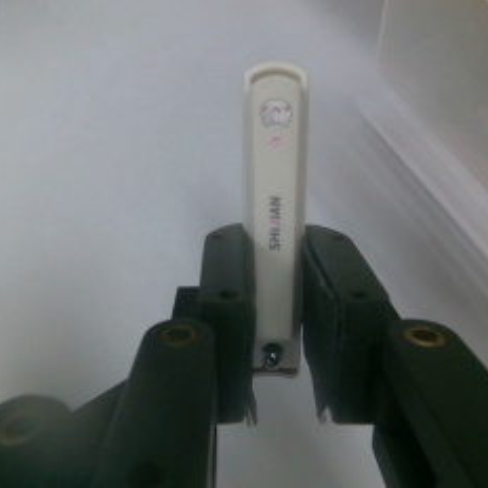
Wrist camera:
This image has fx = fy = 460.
Please estimate the real-world length of the white nail clipper, taking its longest visible dimension. Roughly is fine. Use a full sentence.
Answer: The estimated length of the white nail clipper is 6 cm.
So how far away from us is the white nail clipper in this picture? Roughly is fine. Use a full sentence.
Answer: The camera is separated from the white nail clipper by 8 cm.
Not the length, the width: how wide is the white nail clipper? Roughly is fine. Use a full sentence.
Answer: The true width of the white nail clipper is 1 cm.
